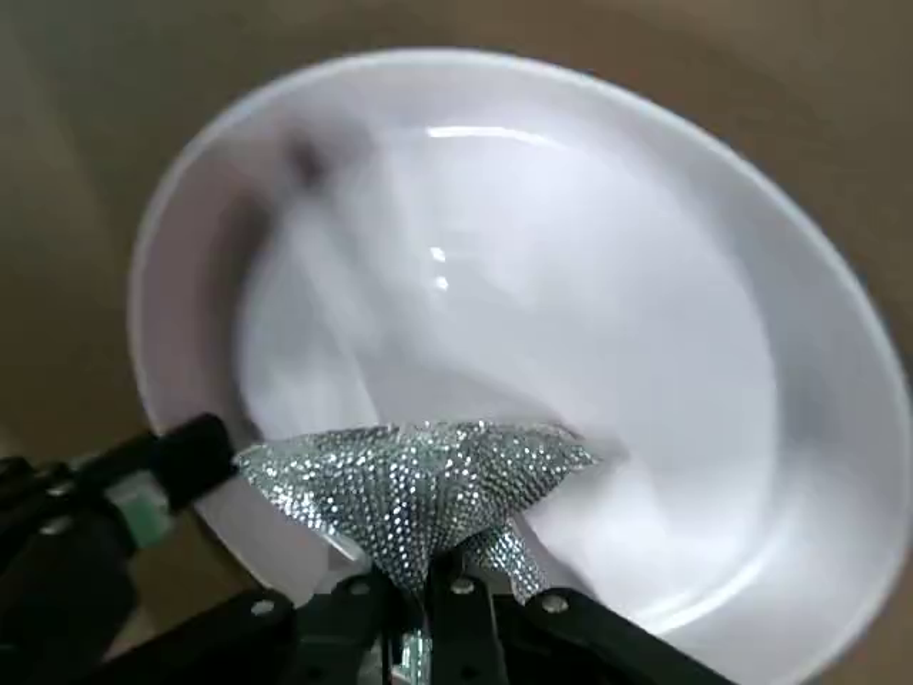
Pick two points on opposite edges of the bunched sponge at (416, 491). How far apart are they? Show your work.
Real size ≈ 3.5 cm
Endpoints: (413, 592), (418, 427)
Size in pixels = sqrt((418 - 413)^2 + (592 - 427)^2) = 165 px
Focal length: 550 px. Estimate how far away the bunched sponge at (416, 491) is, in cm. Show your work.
Depth = focal length * real size / size in pixels = 550 * 3.5 / 165 = 11.7 cm
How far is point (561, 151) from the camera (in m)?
0.111
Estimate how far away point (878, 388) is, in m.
0.110
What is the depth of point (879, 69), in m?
0.089
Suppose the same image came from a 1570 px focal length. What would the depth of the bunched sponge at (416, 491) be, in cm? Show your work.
Depth = focal length * real size / size in pixels = 1570 * 3.5 / 165 = 33.3 cm
